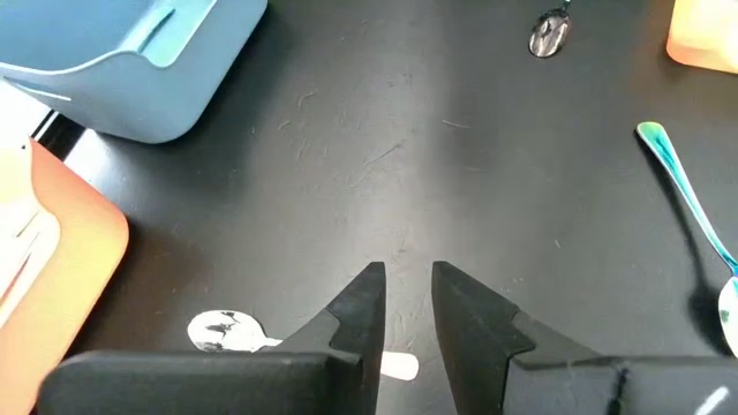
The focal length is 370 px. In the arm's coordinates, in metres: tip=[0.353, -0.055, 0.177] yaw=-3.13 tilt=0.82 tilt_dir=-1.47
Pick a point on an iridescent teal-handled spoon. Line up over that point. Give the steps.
Iridescent teal-handled spoon: pixel (652, 131)
Where the gripper would land: (411, 351)
Error right in the picture ~ 0.214 m
Error up in the picture ~ 0.173 m
Picture right, in the arm's axes = (cos(yaw), sin(yaw)) = (cos(-3.13), sin(-3.13)) = (-1.000, -0.012)
Picture up, in the arm's axes = (-sin(yaw), cos(yaw)) = (0.012, -1.000)
Move = error right * picture right + error up * picture up = 0.214 * (-1.000, -0.012) + 0.173 * (0.012, -1.000) = (-0.212, -0.176) m
New position = tip + move = (0.353, -0.055) + (-0.212, -0.176) = (0.141, -0.231) m
Distance to move = sqrt((-0.212)**2 + (-0.176)**2) = 0.276 m
Lined up to begin with (within 0.02 m)? 0.276 >= 0.02, so no
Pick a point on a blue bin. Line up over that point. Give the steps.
Blue bin: pixel (121, 61)
Where the gripper would land: (411, 351)
Error right in the picture ~ -0.209 m
Error up in the picture ~ 0.195 m
Picture right, in the arm's axes = (cos(yaw), sin(yaw)) = (cos(-3.13), sin(-3.13)) = (-1.000, -0.012)
Picture up, in the arm's axes = (-sin(yaw), cos(yaw)) = (0.012, -1.000)
Move = error right * picture right + error up * picture up = -0.209 * (-1.000, -0.012) + 0.195 * (0.012, -1.000) = (0.211, -0.192) m
New position = tip + move = (0.353, -0.055) + (0.211, -0.192) = (0.564, -0.247) m
Distance to move = sqrt(0.211**2 + (-0.192)**2) = 0.285 m
Lined up to begin with (within 0.02 m)? 0.285 >= 0.02, so no
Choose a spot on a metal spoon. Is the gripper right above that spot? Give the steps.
Metal spoon: pixel (551, 27)
Where the gripper would land: (411, 351)
Error right in the picture ~ 0.156 m
Error up in the picture ~ 0.303 m
Picture right, in the arm's axes = (cos(yaw), sin(yaw)) = (cos(-3.13), sin(-3.13)) = (-1.000, -0.012)
Picture up, in the arm's axes = (-sin(yaw), cos(yaw)) = (0.012, -1.000)
Move = error right * picture right + error up * picture up = 0.156 * (-1.000, -0.012) + 0.303 * (0.012, -1.000) = (-0.152, -0.305) m
New position = tip + move = (0.353, -0.055) + (-0.152, -0.305) = (0.201, -0.360) m
Distance to move = sqrt((-0.152)**2 + (-0.305)**2) = 0.341 m
Lined up (within 0.02 m)? 0.341 >= 0.02, so no
